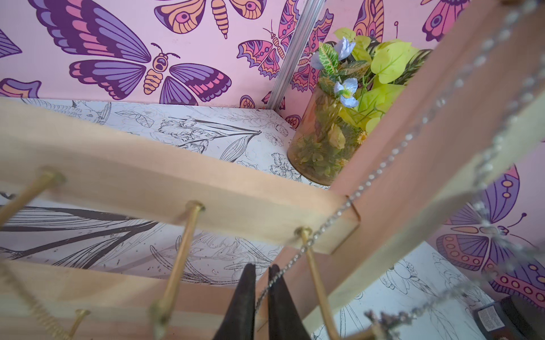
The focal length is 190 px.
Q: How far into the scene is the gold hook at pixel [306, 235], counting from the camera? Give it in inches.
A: About 3.0 inches from the camera.
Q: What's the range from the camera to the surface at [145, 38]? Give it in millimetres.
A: Somewhere near 380 millimetres.
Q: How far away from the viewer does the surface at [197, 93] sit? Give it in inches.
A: That's 20.3 inches.
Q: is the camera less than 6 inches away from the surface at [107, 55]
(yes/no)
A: no
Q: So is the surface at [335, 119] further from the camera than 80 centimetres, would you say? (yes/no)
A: no
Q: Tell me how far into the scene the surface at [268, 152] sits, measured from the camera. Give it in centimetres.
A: Estimated at 45.6 centimetres.
